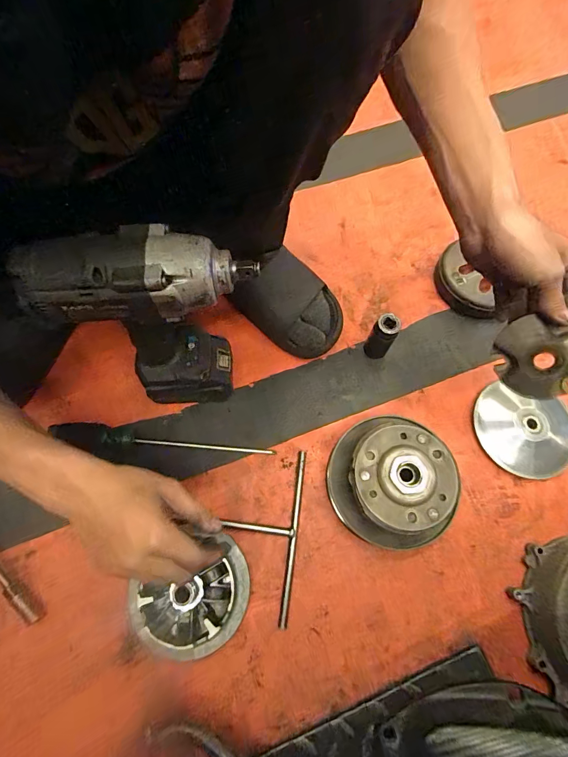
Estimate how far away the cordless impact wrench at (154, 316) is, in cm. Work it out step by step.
Opposite edges: (6, 268), (258, 268)
True span across the view: about 27.5 cm
Span in pixels = 258 - 6 = 252 px
Focal length: about 360 px
Depth = focal length * true span / span in pixels = 360 * 27.5 / 252 = 39.3 cm
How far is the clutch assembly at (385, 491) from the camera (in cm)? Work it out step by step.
Opposite edges: (325, 483), (461, 483)
True span across the view: about 16.0 cm
Span in pixels = 461 - 325 = 136 px
Depth = focal length * true span / span in pixels = 360 * 16.0 / 136 = 42.4 cm
